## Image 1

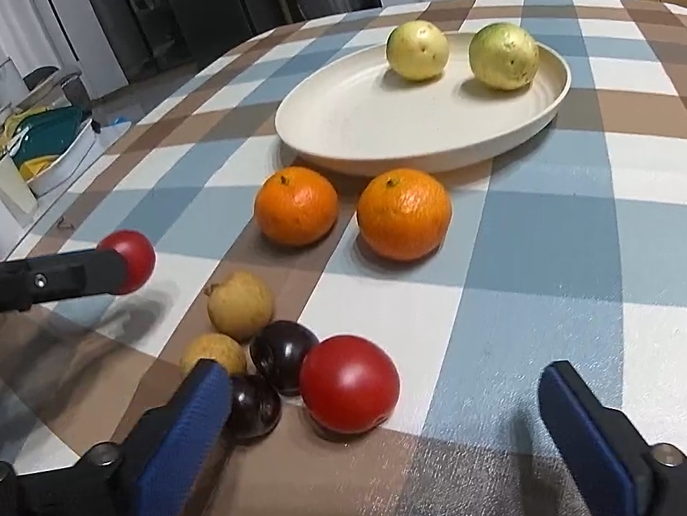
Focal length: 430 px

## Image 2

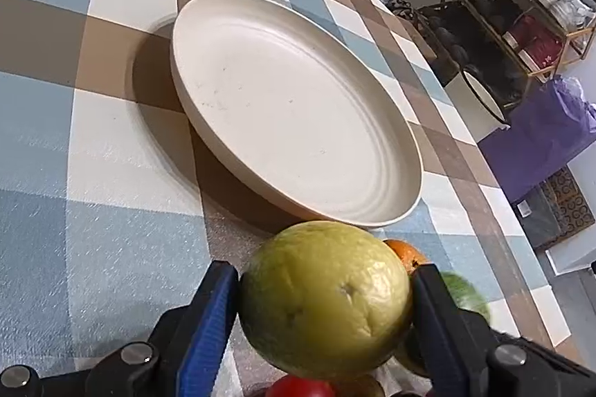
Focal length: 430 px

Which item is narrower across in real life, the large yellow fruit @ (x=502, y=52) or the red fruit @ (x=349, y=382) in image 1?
The red fruit.

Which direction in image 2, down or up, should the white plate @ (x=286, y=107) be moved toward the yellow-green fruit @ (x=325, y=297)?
Down.

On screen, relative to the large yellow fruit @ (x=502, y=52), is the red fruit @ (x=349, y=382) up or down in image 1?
Down.

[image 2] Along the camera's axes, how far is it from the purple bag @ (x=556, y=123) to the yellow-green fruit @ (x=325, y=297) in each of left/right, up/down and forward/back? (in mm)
839 mm to the left, 172 mm down, 1276 mm back.

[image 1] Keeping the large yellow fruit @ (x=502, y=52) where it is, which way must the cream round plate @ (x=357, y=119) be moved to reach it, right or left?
Right.

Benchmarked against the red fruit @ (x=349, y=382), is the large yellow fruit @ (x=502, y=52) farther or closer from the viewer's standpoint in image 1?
Farther.

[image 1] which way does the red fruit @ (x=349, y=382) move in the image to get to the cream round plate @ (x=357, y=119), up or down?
Up.

